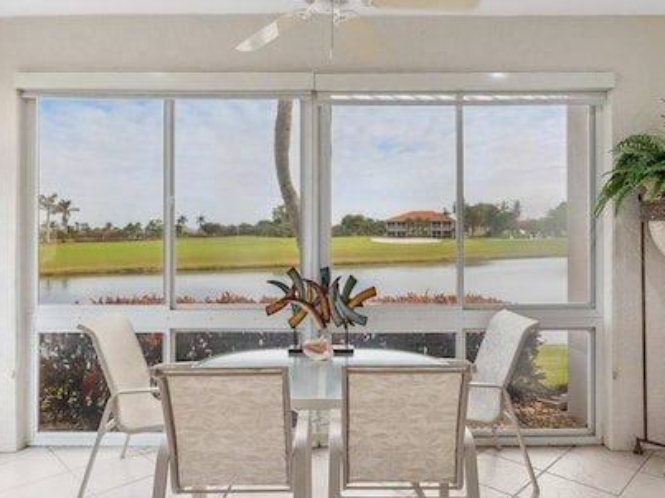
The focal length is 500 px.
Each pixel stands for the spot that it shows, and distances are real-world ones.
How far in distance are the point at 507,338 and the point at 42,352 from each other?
2.94m

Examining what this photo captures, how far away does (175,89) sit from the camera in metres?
3.14

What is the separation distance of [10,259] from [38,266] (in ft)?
0.54

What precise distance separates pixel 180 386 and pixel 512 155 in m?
2.53

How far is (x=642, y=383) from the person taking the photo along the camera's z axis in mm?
3195

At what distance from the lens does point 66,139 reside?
325cm

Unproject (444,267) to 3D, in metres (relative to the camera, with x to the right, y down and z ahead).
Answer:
(0.74, 0.12, 3.29)

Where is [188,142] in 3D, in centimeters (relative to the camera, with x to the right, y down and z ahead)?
(-93, -70, 323)

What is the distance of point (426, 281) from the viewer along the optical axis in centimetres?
331

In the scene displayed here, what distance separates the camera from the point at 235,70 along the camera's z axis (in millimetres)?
3157

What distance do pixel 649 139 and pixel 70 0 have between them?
349 centimetres

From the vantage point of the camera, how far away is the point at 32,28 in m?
3.12

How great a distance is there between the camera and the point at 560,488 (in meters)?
2.73

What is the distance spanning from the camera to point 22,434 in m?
3.26

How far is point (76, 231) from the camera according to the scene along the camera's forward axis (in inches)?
129

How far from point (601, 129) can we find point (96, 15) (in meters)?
3.32

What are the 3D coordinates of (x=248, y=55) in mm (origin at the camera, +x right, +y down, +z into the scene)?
(-535, -1237, 3137)

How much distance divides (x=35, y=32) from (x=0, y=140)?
28.6 inches
